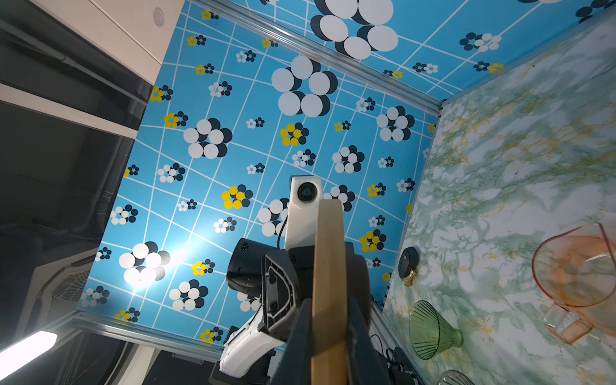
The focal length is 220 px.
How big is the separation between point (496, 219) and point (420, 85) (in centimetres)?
52.2

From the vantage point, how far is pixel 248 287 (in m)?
0.289

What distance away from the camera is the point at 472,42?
0.546 metres

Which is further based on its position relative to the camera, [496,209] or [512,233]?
[496,209]

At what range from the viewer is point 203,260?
71.9 centimetres

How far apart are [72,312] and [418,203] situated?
1.141 meters

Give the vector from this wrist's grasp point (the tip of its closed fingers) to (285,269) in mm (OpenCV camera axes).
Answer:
(-32, 13, 83)

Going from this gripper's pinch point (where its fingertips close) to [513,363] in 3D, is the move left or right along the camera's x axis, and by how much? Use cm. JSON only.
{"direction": "right", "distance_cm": 29.2}

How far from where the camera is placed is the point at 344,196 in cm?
79.3

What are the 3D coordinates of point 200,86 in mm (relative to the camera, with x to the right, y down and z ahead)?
(-419, -317, 715)

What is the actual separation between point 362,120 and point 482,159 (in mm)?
412

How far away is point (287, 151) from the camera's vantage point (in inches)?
29.88

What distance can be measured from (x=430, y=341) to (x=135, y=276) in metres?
0.866

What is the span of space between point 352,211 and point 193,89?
67.2 cm

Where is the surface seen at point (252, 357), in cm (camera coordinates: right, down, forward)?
(-13.4, 29.0, 38.9)

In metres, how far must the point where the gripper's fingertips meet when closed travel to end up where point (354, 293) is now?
0.068

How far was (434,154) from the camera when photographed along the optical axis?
721 millimetres

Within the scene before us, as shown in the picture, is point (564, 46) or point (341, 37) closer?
point (564, 46)

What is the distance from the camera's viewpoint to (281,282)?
18.2cm

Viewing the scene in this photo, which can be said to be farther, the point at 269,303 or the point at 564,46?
the point at 564,46

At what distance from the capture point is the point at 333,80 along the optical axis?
0.785 m

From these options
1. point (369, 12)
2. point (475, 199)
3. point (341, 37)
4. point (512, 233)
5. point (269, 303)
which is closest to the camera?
point (269, 303)

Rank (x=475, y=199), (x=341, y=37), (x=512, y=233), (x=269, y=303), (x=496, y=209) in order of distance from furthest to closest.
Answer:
(x=341, y=37)
(x=475, y=199)
(x=496, y=209)
(x=512, y=233)
(x=269, y=303)

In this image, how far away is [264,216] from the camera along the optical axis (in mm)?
749

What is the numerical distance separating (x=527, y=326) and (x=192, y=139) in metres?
0.918

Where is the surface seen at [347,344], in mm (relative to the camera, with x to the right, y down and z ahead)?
(7, 50, 73)

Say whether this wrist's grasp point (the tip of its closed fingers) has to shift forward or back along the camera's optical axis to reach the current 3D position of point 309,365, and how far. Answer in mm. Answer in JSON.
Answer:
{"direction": "back", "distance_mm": 32}
